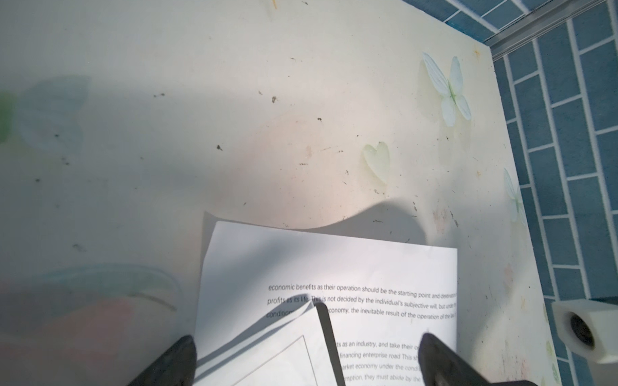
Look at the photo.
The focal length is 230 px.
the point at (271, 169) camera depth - 13.1 centimetres
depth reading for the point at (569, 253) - 43.0 centimetres
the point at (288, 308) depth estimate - 12.2 centimetres
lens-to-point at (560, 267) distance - 44.2 centimetres
